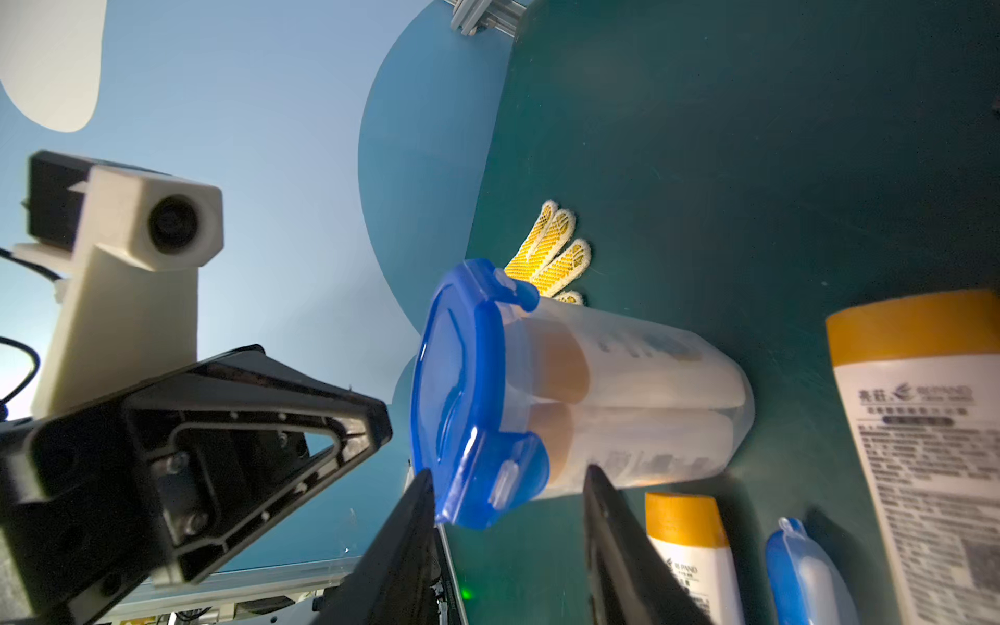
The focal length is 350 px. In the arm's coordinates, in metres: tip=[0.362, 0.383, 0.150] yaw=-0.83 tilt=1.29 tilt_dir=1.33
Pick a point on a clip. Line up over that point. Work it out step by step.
Clip: pixel (500, 486)
Where the gripper would land: (785, 491)
Gap right in the picture: about -0.008 m
Gap up in the picture: about 0.002 m
Picture right, in the arm's axes = (cos(yaw), sin(yaw)) = (cos(-0.83), sin(-0.83)) = (0.675, -0.738)
Picture up, in the arm's axes = (-sin(yaw), cos(yaw)) = (0.738, 0.675)
Move = gap right * picture right + gap up * picture up = -0.008 * (0.675, -0.738) + 0.002 * (0.738, 0.675) = (-0.004, 0.007) m
New position = tip + move = (0.362, 0.383) + (-0.004, 0.007) = (0.358, 0.390) m
Length of the move = sqrt((-0.004)^2 + 0.007^2) = 0.008 m
Lined up before the move (within 0.02 m)? 0.008 < 0.02, so yes
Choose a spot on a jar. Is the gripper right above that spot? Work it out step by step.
Jar: pixel (675, 378)
Where the gripper would land: (785, 491)
Gap right in the picture: about 0.003 m
Gap up in the picture: about 0.038 m
Picture right, in the arm's axes = (cos(yaw), sin(yaw)) = (cos(-0.83), sin(-0.83)) = (0.675, -0.738)
Picture up, in the arm's axes = (-sin(yaw), cos(yaw)) = (0.738, 0.675)
Move = gap right * picture right + gap up * picture up = 0.003 * (0.675, -0.738) + 0.038 * (0.738, 0.675) = (0.030, 0.023) m
New position = tip + move = (0.362, 0.383) + (0.030, 0.023) = (0.392, 0.406) m
Length of the move = sqrt(0.030^2 + 0.023^2) = 0.038 m
Lined up (within 0.02 m)? 0.038 >= 0.02, so no
